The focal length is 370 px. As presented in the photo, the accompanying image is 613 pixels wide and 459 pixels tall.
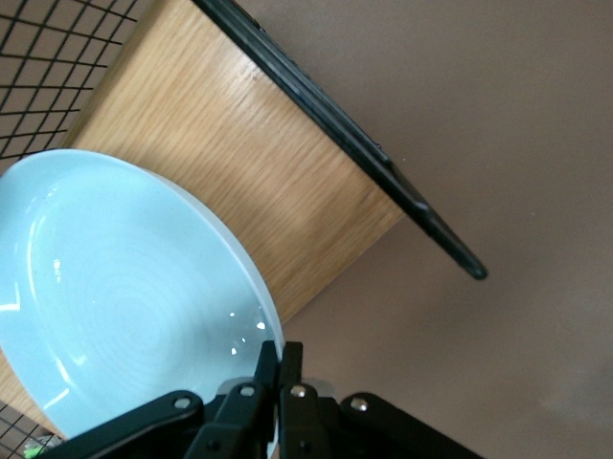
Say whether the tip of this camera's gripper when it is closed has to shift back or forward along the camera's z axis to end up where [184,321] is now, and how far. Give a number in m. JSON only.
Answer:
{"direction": "forward", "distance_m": 0.022}

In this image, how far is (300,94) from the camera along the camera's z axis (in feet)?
0.318

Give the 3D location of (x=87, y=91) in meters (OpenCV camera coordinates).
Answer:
(-0.199, -0.126, 0.331)

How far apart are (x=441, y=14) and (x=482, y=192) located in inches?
6.25

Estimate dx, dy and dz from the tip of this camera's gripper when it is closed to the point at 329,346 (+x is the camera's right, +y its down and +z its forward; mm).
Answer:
(35, 71, 256)

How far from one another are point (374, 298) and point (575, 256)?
204 millimetres

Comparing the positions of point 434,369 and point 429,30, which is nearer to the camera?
point 429,30

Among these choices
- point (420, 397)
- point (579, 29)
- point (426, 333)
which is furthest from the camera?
point (420, 397)

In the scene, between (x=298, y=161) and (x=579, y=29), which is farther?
(x=579, y=29)

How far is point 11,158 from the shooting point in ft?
1.176

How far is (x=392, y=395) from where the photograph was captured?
1.447ft

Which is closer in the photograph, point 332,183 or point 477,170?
point 332,183

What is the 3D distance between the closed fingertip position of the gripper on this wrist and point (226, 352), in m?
0.034

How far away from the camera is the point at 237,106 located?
180mm

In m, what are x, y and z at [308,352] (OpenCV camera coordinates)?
(0.000, 0.139, 0.423)

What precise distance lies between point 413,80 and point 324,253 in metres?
0.194

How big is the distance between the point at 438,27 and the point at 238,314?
11.02 inches

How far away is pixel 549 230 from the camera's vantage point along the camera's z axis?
0.359m

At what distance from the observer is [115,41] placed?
12.43 inches

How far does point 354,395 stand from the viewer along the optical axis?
0.114 metres

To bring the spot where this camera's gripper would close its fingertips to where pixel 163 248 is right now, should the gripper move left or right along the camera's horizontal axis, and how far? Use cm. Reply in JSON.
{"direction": "left", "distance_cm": 5.7}

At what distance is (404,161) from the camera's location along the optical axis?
34.2cm

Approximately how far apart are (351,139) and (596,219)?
368 millimetres

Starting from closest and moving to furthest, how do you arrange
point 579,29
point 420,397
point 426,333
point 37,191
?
point 37,191
point 579,29
point 426,333
point 420,397

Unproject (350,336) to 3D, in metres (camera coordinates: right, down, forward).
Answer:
(0.046, 0.117, 0.413)

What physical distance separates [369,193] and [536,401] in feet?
1.331

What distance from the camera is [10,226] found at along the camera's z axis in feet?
0.602
